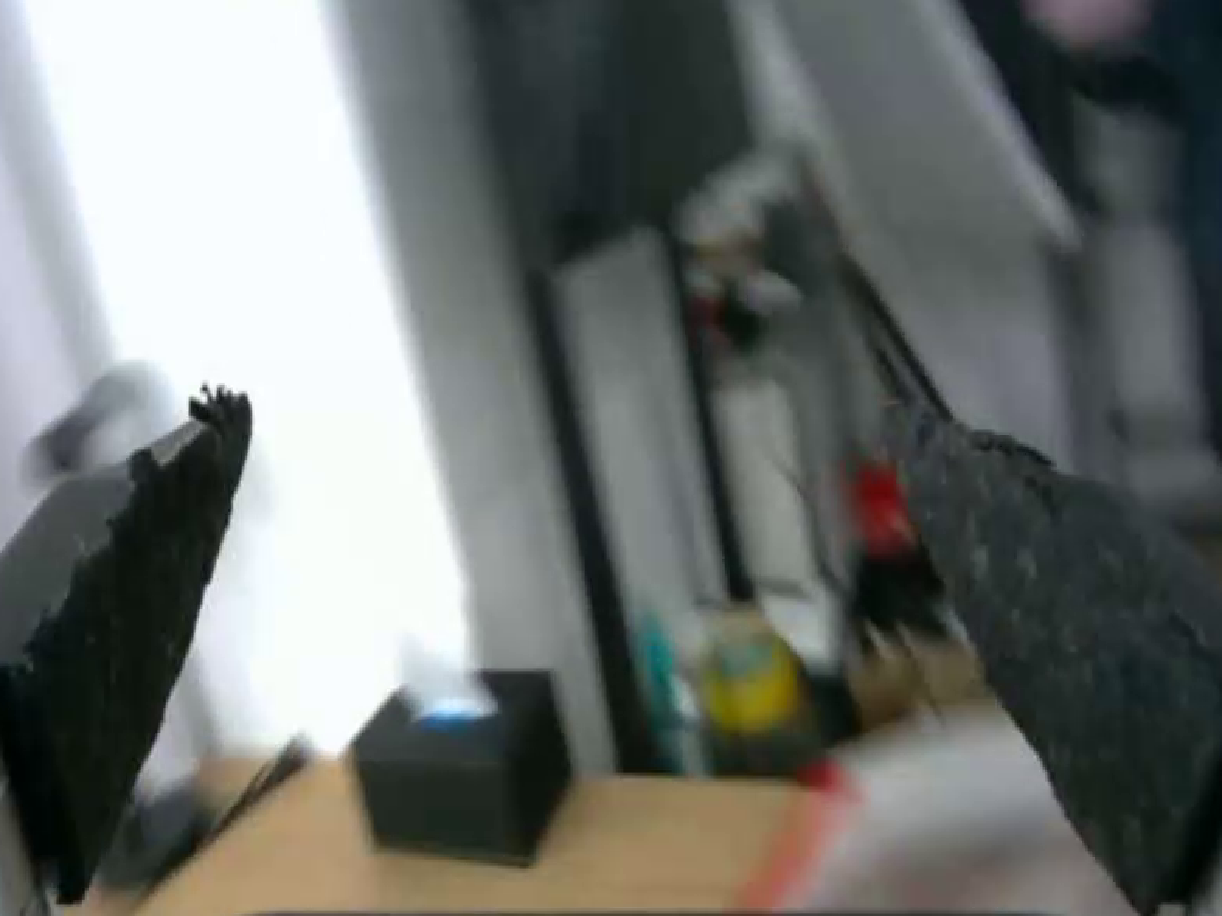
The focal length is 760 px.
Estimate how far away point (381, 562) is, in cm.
91.5
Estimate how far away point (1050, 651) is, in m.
0.09
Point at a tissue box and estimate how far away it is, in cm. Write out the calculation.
Pixel: (454, 789)
Edges: (364, 800), (567, 754)
Size in pixels = sqrt((567 - 364)**2 + (800 - 754)**2) = 208 px
Actual size ~ 22.6 cm
Distance = focal length * actual size / size in pixels = 760 * 22.6 / 208 = 82.6 cm
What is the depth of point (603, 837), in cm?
74.1
